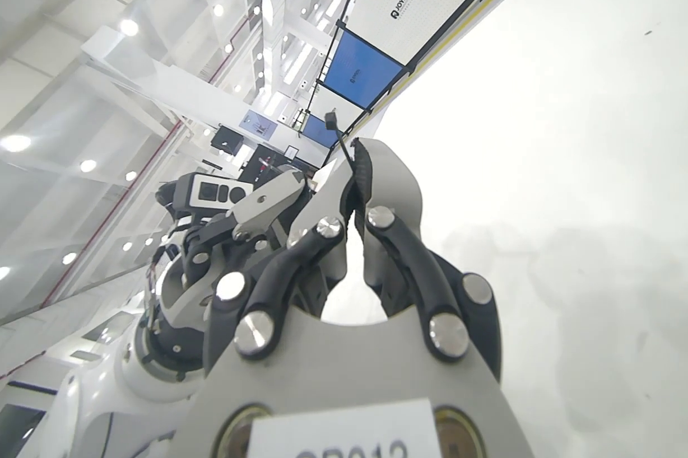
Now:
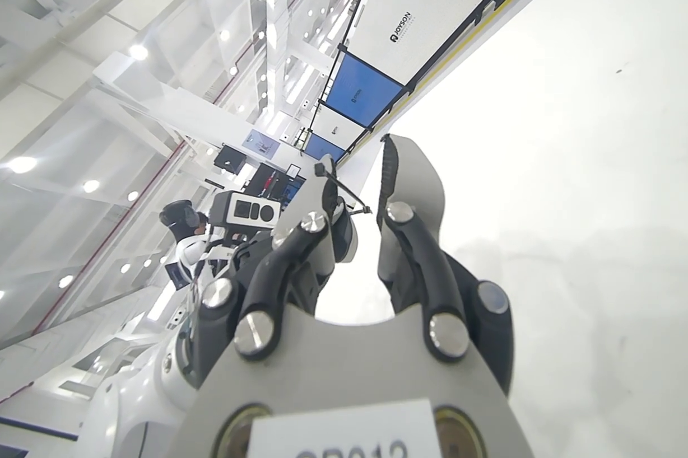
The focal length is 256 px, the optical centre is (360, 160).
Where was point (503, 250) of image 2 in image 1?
[505, 237]
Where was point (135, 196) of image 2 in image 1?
[134, 176]
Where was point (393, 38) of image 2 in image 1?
[394, 15]
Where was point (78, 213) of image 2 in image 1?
[76, 193]
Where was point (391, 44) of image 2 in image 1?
[392, 21]
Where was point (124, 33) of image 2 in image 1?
[112, 6]
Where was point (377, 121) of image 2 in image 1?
[376, 102]
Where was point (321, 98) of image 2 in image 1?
[319, 78]
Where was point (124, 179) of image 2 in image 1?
[121, 159]
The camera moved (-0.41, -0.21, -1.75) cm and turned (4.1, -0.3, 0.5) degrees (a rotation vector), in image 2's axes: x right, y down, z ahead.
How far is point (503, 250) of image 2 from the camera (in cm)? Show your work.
Match in image 1: (505, 237)
Lens distortion: small
With the camera's turn undone = (505, 237) rotated by (-4.1, 0.3, -0.5) degrees = (511, 256)
Parallax in x = 511 - 503 = 8 px, too small to triangulate
Depth ~ 20.2 cm
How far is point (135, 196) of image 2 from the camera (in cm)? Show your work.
Match in image 1: (134, 176)
Lens distortion: too large to triangulate
Depth ~ 492.5 cm
